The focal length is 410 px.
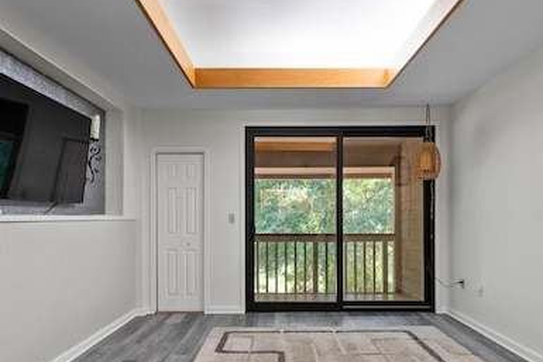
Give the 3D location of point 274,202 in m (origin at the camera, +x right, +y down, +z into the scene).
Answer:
(0.03, 0.27, 5.04)

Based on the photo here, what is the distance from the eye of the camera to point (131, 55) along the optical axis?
10.5ft

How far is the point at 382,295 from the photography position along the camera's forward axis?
5.08 metres

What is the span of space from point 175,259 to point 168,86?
195cm

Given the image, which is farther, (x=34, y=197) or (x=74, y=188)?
(x=74, y=188)

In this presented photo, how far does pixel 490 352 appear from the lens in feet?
10.3

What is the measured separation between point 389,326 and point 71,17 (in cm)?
366

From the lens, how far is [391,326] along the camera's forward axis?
13.0 feet

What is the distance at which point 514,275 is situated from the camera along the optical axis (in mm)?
3302

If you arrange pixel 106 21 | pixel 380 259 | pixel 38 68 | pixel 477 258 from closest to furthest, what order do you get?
1. pixel 106 21
2. pixel 38 68
3. pixel 477 258
4. pixel 380 259

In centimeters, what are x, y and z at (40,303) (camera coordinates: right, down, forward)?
(-153, 82, 266)

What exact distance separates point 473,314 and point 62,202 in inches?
153

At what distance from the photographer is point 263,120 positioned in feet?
15.6

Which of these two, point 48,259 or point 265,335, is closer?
point 48,259

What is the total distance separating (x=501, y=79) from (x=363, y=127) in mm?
1520

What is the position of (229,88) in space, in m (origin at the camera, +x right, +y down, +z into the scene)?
(-0.40, -0.85, 3.95)

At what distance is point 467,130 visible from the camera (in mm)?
4267

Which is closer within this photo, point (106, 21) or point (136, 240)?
point (106, 21)

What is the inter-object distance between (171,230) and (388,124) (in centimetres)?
276

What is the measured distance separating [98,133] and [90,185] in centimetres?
55

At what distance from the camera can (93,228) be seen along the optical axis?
3.54 m

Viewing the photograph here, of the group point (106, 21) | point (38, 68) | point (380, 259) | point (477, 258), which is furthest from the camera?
point (380, 259)

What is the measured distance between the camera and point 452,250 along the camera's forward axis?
179 inches
